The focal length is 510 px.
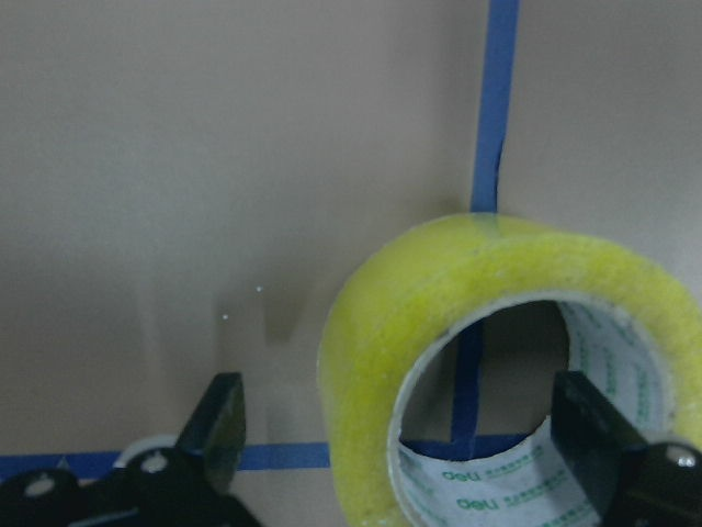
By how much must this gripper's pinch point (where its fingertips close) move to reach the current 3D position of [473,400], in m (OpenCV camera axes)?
(0.029, 0.011, 0.026)

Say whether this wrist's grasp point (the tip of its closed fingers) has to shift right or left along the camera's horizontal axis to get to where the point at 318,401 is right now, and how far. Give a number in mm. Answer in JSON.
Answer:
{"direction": "left", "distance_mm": 26}

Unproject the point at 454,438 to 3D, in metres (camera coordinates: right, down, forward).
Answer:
(0.034, 0.064, 0.187)

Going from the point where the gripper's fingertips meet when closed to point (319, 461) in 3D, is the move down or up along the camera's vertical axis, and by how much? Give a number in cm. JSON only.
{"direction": "down", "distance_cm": 3.2}

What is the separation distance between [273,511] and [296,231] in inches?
3.99

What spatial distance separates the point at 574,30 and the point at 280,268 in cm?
12.2

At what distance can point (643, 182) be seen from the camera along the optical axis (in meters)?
0.178

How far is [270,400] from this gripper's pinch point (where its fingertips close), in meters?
0.046

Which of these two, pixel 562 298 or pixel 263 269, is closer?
pixel 562 298

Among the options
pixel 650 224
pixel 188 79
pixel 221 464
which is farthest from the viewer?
pixel 650 224

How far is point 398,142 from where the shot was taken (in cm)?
16.4

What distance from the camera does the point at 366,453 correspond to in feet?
0.418

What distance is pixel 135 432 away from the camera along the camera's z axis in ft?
0.561

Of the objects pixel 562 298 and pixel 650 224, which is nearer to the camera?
pixel 562 298

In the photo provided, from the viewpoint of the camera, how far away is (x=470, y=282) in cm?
12.4

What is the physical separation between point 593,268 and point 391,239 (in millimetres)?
65

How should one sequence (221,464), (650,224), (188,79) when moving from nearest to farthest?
(221,464)
(188,79)
(650,224)

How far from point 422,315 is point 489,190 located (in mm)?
66

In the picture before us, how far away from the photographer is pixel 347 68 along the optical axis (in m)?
0.157

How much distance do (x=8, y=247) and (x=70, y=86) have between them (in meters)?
0.052

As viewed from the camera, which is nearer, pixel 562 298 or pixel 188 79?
pixel 562 298

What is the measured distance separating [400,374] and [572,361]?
0.088 m

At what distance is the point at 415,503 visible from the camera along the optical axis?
0.141 metres

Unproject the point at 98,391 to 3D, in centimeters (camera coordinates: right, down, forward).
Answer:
(-8.5, 4.2, 16.7)

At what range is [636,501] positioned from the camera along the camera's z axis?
8.4cm

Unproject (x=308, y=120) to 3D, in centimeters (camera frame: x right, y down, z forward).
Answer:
(-1.6, -4.4, 15.9)

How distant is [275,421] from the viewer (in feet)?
0.580
